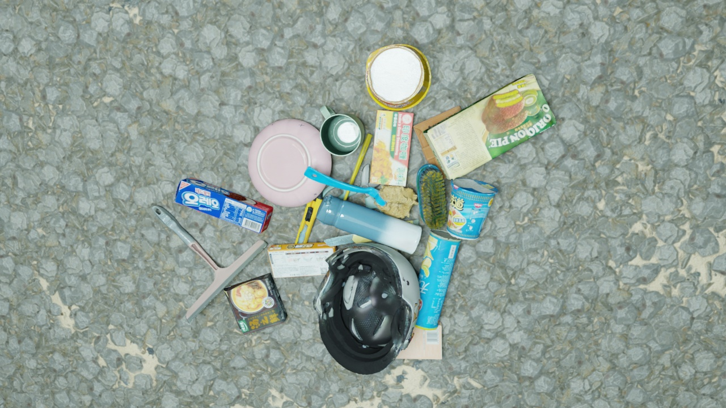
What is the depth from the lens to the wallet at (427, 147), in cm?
109.3
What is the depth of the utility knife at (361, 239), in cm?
113.3
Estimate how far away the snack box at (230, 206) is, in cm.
115.6
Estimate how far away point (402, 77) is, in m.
0.984
